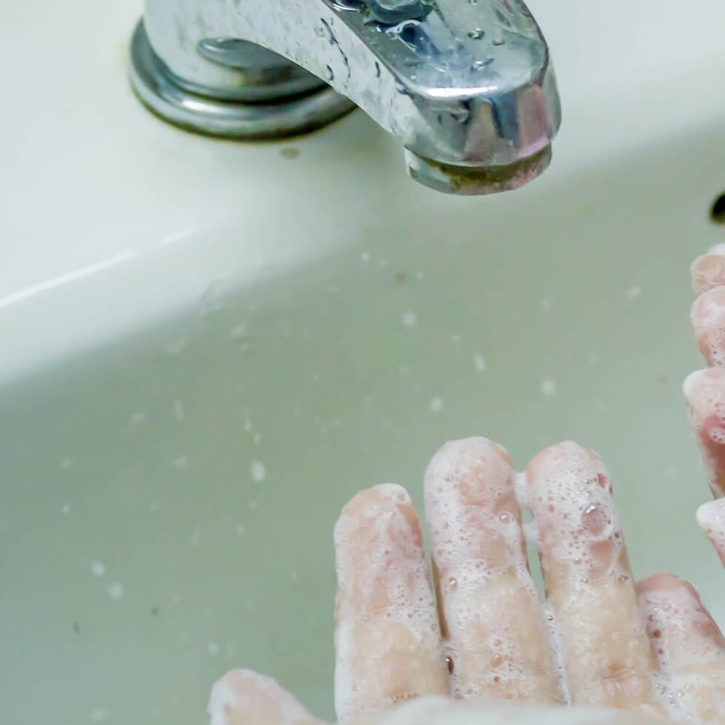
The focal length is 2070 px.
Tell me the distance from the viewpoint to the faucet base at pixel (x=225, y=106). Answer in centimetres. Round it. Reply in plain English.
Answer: The faucet base at pixel (x=225, y=106) sits 48 cm from the camera.
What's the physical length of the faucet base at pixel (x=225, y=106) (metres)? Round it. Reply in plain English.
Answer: A ruler laid along the faucet base at pixel (x=225, y=106) would read about 0.05 m.
